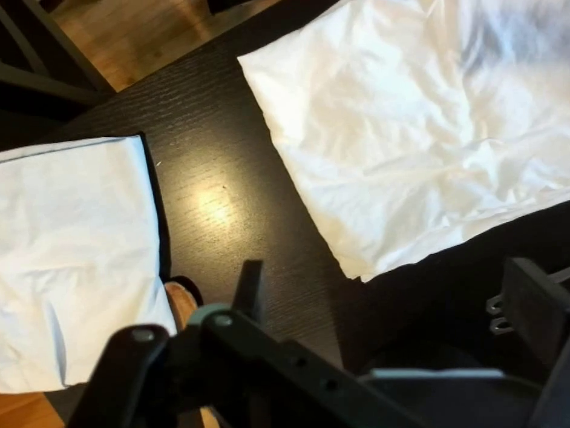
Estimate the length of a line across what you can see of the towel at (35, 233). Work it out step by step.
Physical size: about 28.3 cm
Opposite edges: (19, 149), (66, 386)
Size in the image = sqrt((66 - 19)^2 + (386 - 149)^2) = 242 px
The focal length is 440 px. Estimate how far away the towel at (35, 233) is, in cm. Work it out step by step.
Depth = focal length * physical size / size in the image = 440 * 28.3 / 242 = 51.5 cm
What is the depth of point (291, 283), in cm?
49.7
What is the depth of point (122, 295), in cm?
49.1
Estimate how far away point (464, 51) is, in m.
0.407
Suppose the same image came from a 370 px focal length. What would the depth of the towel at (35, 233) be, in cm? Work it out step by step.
Depth = focal length * physical size / size in the image = 370 * 28.3 / 242 = 43.3 cm
